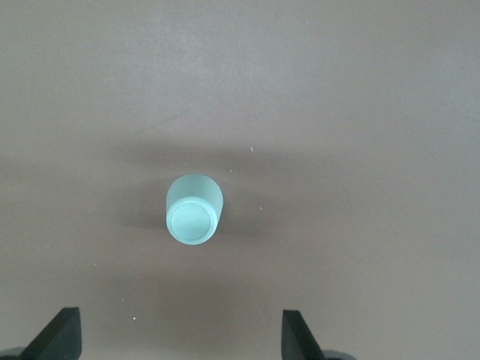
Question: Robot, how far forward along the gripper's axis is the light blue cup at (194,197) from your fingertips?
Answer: It's 21.4 centimetres.

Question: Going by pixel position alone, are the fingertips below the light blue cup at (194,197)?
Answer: Yes.

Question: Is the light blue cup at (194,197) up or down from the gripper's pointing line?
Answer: It's up.

